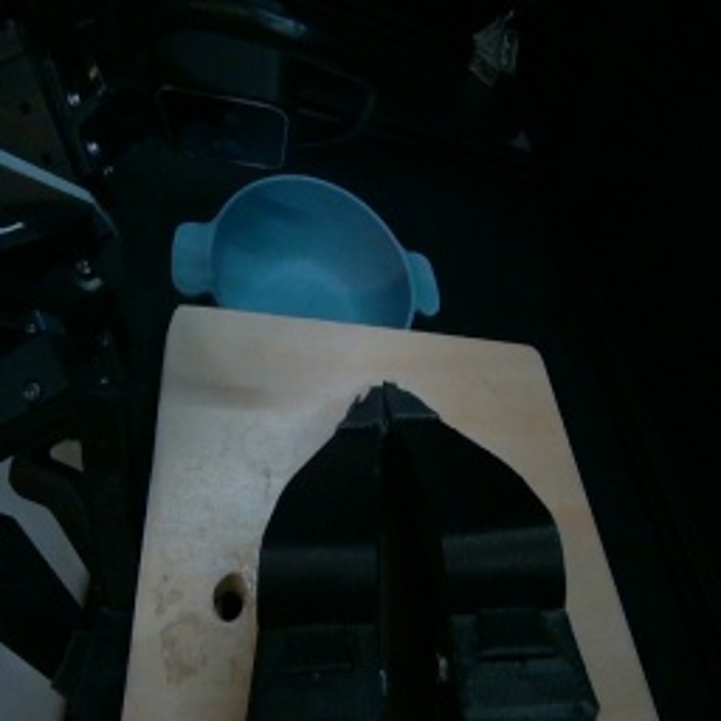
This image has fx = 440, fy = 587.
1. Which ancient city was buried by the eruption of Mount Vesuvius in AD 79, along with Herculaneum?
Pompeii
2. Work out how far the surface at x=299, y=370 is from the spot seen at x=283, y=454. I need it in centimetres. A rough figure will do. Answer in a sentence.
The straight-line distance between the surface at x=299, y=370 and the spot seen at x=283, y=454 is 3 cm.
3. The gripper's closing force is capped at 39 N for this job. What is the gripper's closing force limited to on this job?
The closing force is limited to 39 N.
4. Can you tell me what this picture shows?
A dark gripper is held over a pale wooden board with a hole in it, with a blue two-handled bowl just beyond in a dimly lit space.
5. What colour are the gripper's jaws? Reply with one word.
Black
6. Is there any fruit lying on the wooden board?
No, there isn't.
